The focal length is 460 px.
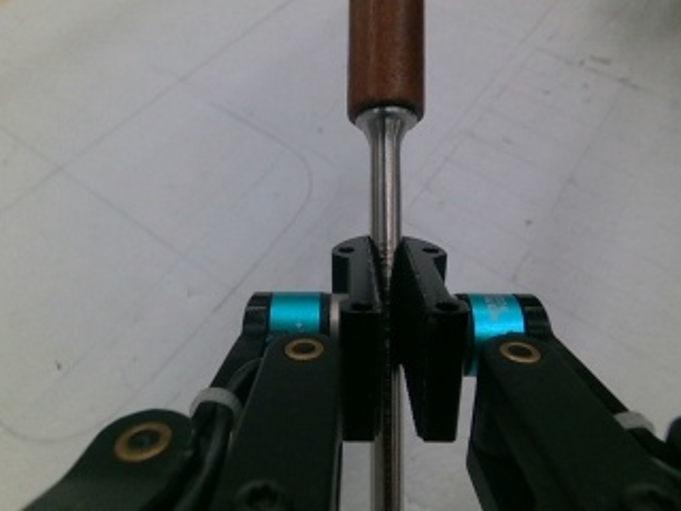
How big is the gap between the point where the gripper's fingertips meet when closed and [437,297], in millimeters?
32

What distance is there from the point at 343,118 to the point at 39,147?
0.137 metres

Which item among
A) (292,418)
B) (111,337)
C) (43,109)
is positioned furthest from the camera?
(43,109)

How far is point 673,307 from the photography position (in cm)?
16.6

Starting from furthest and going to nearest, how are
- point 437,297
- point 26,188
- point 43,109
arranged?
point 43,109 → point 26,188 → point 437,297

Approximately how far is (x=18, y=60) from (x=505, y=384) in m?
0.281

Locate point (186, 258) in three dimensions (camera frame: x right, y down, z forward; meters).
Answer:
(-0.058, 0.001, 0.175)

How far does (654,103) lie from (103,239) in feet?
0.850

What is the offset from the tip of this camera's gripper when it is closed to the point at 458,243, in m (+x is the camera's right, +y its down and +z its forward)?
(0.036, -0.012, 0.066)

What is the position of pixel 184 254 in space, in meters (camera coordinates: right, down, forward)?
(-0.060, 0.000, 0.176)

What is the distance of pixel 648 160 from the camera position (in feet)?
0.669

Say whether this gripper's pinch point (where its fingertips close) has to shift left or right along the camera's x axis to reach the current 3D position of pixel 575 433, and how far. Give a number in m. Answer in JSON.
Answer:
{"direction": "right", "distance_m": 0.018}

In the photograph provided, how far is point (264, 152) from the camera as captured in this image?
8.01 inches

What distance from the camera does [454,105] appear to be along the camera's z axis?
22.1 cm

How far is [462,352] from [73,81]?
0.777 feet

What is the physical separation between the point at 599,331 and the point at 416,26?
0.123 m

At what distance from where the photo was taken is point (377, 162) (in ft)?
0.341

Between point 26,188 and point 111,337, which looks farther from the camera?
point 26,188

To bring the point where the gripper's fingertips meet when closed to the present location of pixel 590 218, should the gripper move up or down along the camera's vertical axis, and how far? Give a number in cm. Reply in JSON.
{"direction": "up", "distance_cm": 2.3}

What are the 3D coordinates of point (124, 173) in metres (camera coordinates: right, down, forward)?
(-0.092, -0.035, 0.196)

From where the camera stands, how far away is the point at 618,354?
157 mm

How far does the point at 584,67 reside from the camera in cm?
23.8

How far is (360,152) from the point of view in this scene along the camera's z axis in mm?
204

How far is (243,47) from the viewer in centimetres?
24.2

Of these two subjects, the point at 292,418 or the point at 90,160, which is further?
the point at 90,160

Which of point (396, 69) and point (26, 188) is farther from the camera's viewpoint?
point (26, 188)

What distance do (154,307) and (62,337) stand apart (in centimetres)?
3.1
